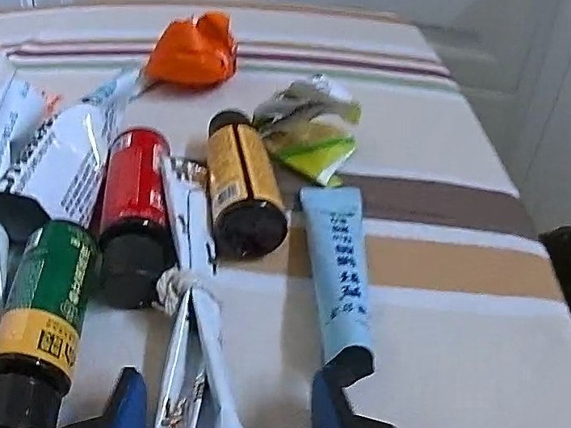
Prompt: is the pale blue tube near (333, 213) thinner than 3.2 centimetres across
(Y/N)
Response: Y

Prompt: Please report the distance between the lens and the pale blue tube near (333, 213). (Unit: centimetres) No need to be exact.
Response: Roughly 17 centimetres from the viewpoint.

